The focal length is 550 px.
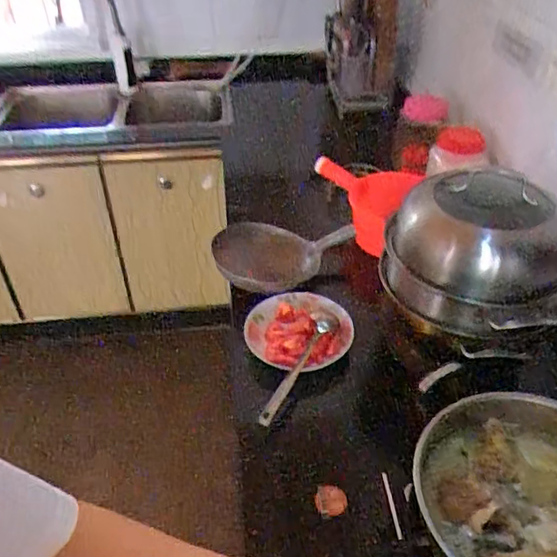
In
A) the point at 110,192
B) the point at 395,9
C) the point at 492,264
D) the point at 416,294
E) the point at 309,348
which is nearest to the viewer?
the point at 492,264

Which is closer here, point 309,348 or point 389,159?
point 309,348

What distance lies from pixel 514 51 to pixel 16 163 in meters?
1.323

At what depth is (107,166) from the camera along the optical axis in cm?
166.4

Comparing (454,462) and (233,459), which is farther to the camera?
(233,459)

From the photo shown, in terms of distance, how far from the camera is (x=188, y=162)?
1703 mm

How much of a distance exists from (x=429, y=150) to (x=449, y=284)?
0.497m

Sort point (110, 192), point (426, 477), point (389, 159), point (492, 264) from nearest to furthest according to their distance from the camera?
point (426, 477) → point (492, 264) → point (389, 159) → point (110, 192)

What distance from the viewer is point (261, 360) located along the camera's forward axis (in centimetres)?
86.9

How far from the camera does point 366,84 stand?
4.857ft

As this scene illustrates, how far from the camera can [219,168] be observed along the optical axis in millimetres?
1748

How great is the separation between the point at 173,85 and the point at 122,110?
0.197 meters

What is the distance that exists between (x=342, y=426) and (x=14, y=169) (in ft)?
4.099

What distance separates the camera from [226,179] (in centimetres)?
183.7

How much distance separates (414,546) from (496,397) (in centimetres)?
28.8

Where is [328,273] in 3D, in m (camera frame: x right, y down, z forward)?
(0.099, -0.010, 1.083)

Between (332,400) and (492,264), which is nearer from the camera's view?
(492,264)

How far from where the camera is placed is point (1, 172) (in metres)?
1.596

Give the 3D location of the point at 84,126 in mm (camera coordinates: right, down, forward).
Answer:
(-559, -440, 1584)

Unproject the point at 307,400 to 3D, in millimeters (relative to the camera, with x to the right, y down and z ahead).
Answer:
(45, 190, 857)

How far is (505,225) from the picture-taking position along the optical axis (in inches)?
27.04

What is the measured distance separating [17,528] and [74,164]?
1414mm

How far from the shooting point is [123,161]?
161.3cm
